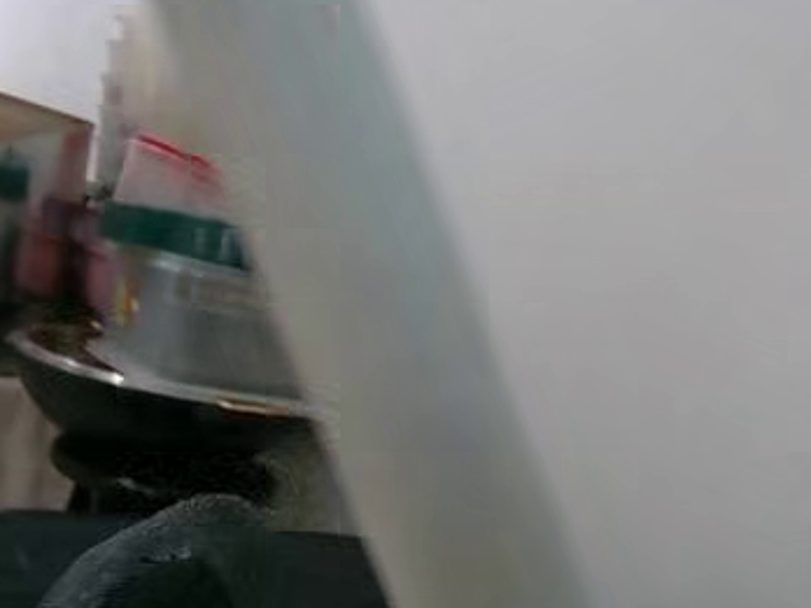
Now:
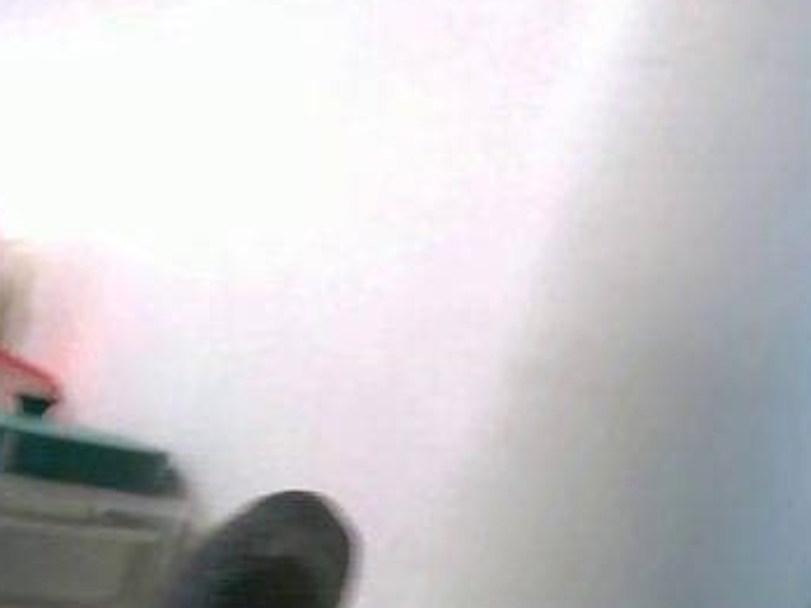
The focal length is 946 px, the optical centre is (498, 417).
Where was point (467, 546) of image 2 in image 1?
moved
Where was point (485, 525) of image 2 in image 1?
moved
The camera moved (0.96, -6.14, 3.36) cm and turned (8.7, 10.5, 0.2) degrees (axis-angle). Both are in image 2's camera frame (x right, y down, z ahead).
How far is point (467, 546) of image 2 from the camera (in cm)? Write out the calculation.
Same point in image 1: it moved, so can't triangulate
Depth by eye ≈ 6.6 cm
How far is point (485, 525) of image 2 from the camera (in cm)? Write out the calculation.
Same point in image 1: it moved, so can't triangulate
Depth by eye ≈ 6.7 cm
